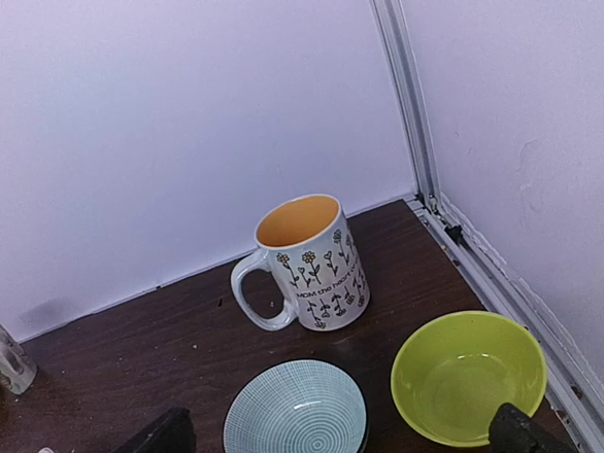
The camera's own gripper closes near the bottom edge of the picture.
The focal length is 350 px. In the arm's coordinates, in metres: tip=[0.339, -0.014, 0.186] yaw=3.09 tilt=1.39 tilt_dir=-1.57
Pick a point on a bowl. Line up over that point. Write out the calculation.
Bowl: at (294, 438)
Going straight down, the gripper lands: below the picture
Offset right in the picture ≈ -0.084 m
Offset up in the picture ≈ 0.075 m
Picture right, in the arm's axes = (cos(yaw), sin(yaw)) = (cos(3.09), sin(3.09)) = (-0.999, 0.052)
Picture up, in the arm's axes = (-sin(yaw), cos(yaw)) = (-0.052, -0.999)
Move = offset right × picture right + offset up × picture up = -0.084 × (-0.999, 0.052) + 0.075 × (-0.052, -0.999) = (0.080, -0.079) m
Target = tip + move = (0.339, -0.014) + (0.080, -0.079) = (0.419, -0.093) m
Distance to move = √(0.080² + (-0.079)²) = 0.112 m
Lined up before the move (within 0.02 m)? 0.112 ≥ 0.02, so no
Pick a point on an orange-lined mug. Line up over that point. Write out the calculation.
Orange-lined mug: at (307, 251)
Going straight down, the gripper lands: below the picture
Offset right in the picture ≈ -0.044 m
Offset up in the picture ≈ 0.195 m
Picture right, in the arm's axes = (cos(yaw), sin(yaw)) = (cos(3.09), sin(3.09)) = (-0.999, 0.052)
Picture up, in the arm's axes = (-sin(yaw), cos(yaw)) = (-0.052, -0.999)
Move = offset right × picture right + offset up × picture up = -0.044 × (-0.999, 0.052) + 0.195 × (-0.052, -0.999) = (0.034, -0.197) m
Target = tip + move = (0.339, -0.014) + (0.034, -0.197) = (0.373, -0.211) m
Distance to move = √(0.034² + (-0.197)²) = 0.200 m
Lined up before the move (within 0.02 m)? 0.200 ≥ 0.02, so no
